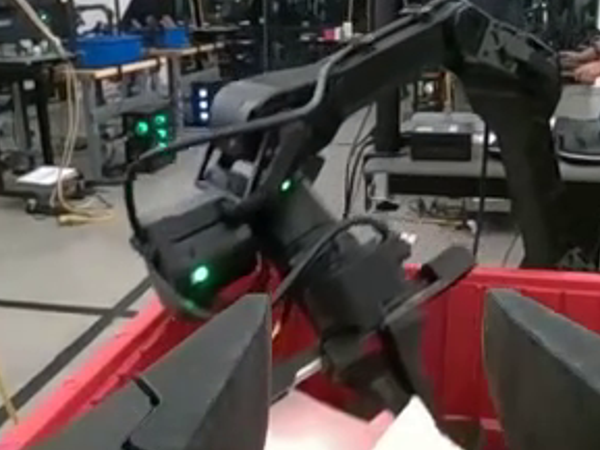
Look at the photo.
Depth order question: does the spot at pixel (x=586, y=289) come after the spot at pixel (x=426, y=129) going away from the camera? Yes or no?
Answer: no
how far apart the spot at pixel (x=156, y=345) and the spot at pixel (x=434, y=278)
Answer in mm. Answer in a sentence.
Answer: Measured point to point, the spot at pixel (x=156, y=345) and the spot at pixel (x=434, y=278) are 210 millimeters apart.
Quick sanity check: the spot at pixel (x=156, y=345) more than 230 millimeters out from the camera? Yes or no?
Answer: yes
